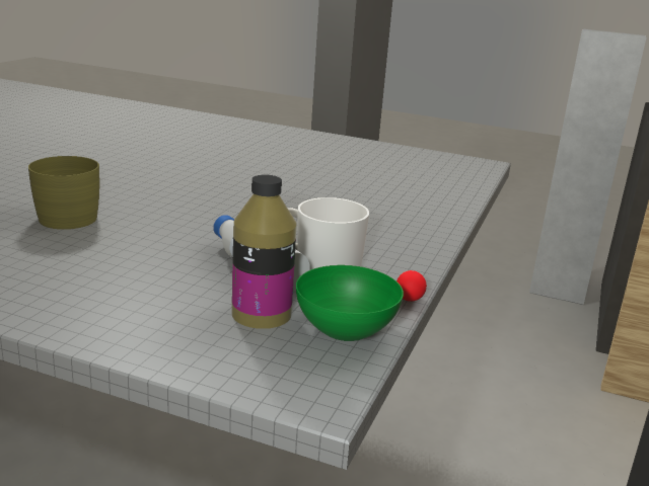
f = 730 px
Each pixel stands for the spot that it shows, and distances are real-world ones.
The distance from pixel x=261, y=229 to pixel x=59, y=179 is 13.9 in.
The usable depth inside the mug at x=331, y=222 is 2.7 in.
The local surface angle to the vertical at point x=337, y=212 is 3°.
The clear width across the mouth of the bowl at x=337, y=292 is 4.3 in.
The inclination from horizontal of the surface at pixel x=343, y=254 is 87°.
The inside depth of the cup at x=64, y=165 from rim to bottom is 2.9 in.
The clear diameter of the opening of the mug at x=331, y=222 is 3.2 in.
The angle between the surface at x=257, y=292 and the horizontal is 90°.
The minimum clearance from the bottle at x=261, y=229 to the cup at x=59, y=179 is 11.4 in.
